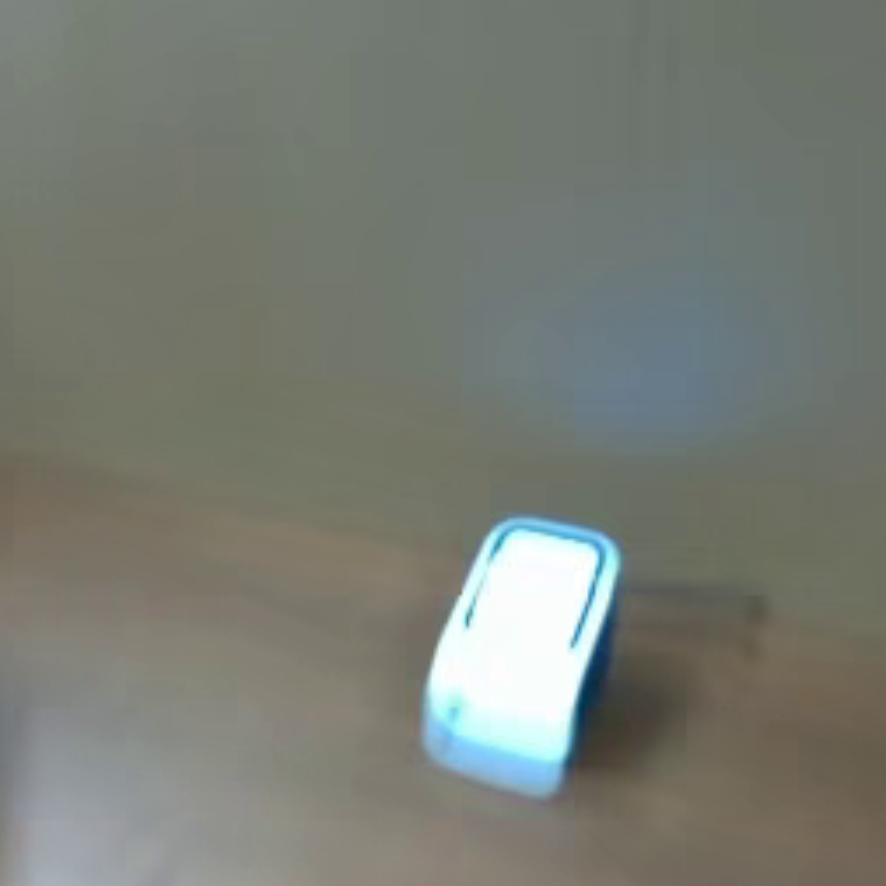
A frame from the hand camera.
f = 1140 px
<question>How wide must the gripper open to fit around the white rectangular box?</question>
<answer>3.7 in</answer>
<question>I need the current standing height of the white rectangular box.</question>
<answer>3.5 in</answer>
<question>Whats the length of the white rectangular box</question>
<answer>6.5 in</answer>
